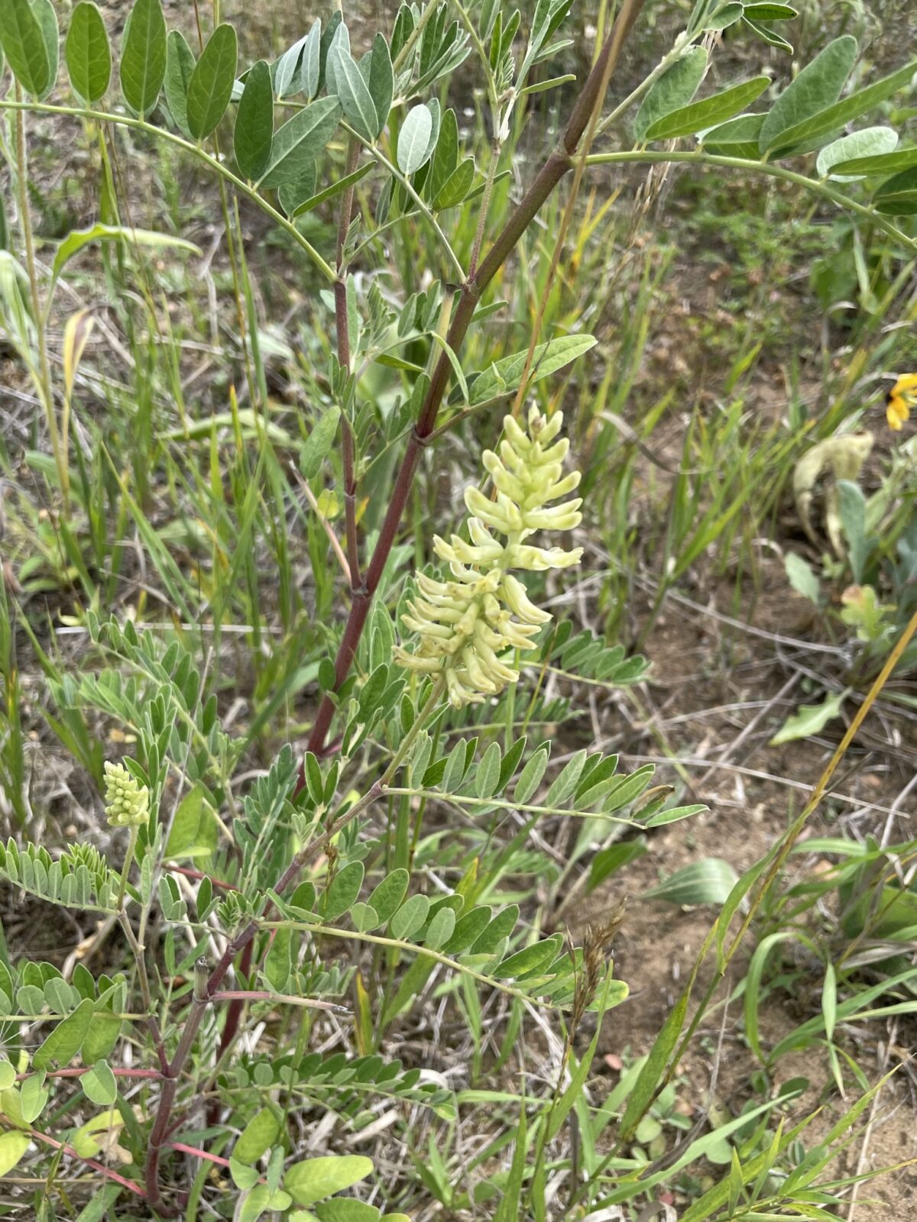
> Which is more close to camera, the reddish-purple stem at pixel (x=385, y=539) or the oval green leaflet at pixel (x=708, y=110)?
oval green leaflet
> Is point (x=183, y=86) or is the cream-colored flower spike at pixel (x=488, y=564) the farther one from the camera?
point (x=183, y=86)
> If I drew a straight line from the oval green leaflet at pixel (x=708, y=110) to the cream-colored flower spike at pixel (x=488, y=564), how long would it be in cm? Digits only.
12.1
